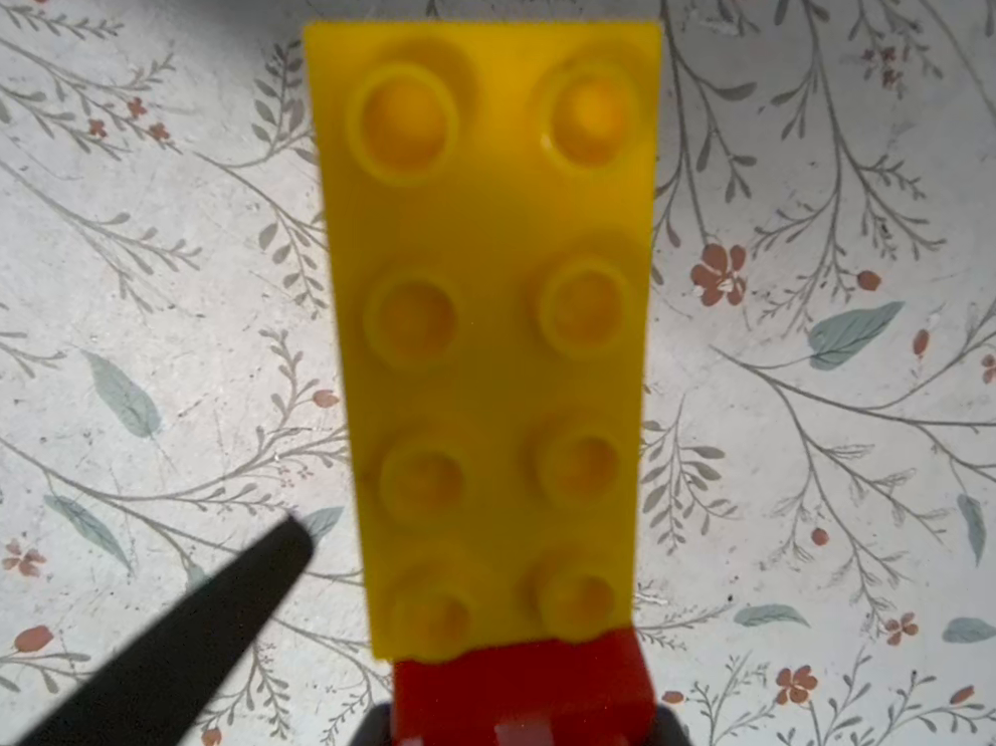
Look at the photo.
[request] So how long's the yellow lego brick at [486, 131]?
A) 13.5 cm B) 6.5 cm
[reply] B) 6.5 cm
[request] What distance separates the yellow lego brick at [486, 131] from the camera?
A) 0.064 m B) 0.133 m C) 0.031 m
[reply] A) 0.064 m
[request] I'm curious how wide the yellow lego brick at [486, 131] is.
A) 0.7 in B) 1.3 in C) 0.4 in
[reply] B) 1.3 in
